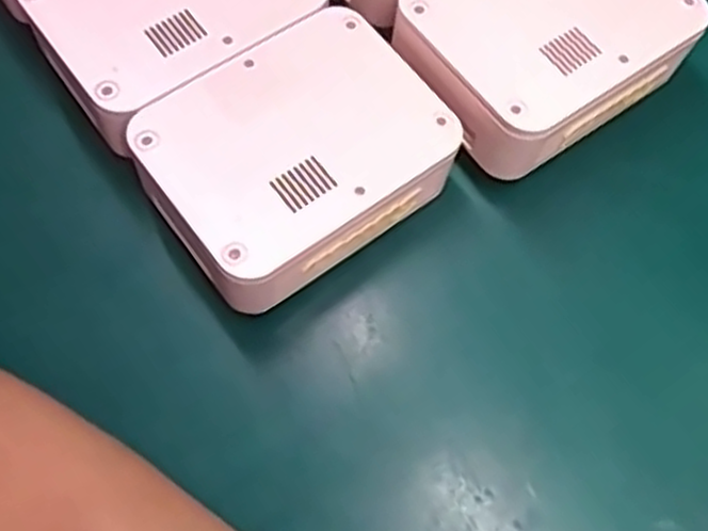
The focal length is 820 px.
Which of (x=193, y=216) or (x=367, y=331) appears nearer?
(x=193, y=216)

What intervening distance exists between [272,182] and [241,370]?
9.9 centimetres

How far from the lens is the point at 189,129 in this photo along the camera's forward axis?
358 millimetres

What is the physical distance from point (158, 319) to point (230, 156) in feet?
0.35

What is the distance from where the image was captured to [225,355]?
0.40 m

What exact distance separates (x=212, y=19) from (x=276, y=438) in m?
0.20

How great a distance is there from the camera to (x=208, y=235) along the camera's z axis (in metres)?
0.34

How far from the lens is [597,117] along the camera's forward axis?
0.38 metres

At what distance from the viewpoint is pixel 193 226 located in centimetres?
34.1

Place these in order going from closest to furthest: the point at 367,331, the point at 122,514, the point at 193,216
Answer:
the point at 122,514 → the point at 193,216 → the point at 367,331

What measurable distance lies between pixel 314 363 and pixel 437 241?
0.08 m

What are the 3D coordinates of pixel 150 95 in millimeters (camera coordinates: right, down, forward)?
(-91, -77, 362)

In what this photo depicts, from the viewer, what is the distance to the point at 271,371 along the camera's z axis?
15.37 inches

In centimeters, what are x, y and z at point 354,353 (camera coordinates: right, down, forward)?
(0.0, 4.0, 37.9)

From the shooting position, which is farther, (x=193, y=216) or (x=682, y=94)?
(x=682, y=94)

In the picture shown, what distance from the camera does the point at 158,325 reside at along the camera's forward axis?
0.41m

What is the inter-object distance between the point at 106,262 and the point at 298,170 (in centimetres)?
14.1

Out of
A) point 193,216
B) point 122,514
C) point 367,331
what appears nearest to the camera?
point 122,514

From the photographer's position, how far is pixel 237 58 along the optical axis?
0.37 m

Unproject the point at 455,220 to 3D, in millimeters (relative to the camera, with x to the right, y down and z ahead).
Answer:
(50, -23, 397)

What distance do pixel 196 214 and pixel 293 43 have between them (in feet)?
0.33

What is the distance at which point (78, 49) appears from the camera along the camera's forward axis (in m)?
0.36
